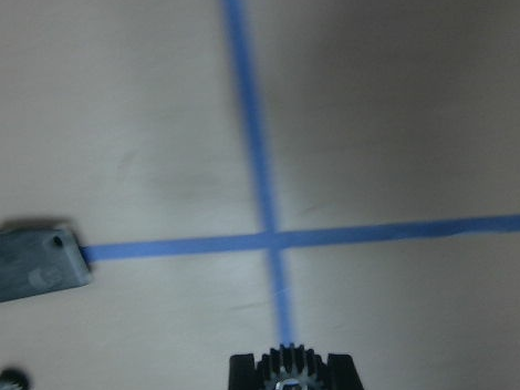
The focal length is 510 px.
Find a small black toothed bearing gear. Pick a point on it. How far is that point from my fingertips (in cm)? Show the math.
Where the fingertips would meet: at (290, 385), depth: about 16.0 cm
Small black toothed bearing gear: at (293, 377), depth: about 14.4 cm
Forward = object depth - fingertip depth = 14.4 - 16.0 = -1.6 cm
Right of the fingertips: about 0.0 cm
Down from the fingertips: about -0.8 cm
Total distance = sqrt(forward^2 + right^2 + down^2) = sqrt((-1.6)^2 + 0.0^2 + (-0.8)^2) = 1.8 cm
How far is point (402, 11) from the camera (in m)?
0.224
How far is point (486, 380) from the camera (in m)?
0.296
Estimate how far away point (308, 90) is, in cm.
23.9
